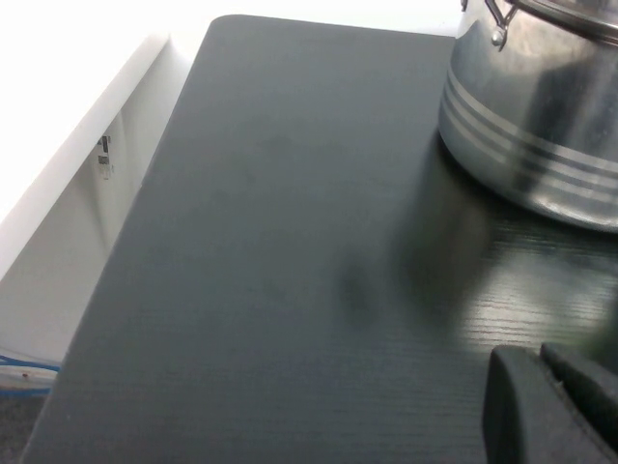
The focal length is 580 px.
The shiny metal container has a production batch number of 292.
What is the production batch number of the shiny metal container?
292

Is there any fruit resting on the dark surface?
No, there is none.

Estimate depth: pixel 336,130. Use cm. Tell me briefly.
41.8 centimeters from the camera.

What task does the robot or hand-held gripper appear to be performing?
It appears to be approaching or moving away from a metal pot on a dark table.

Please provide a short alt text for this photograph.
A shiny metal pot stands on a dark tabletop, with part of a dark gripper visible in the lower right corner.

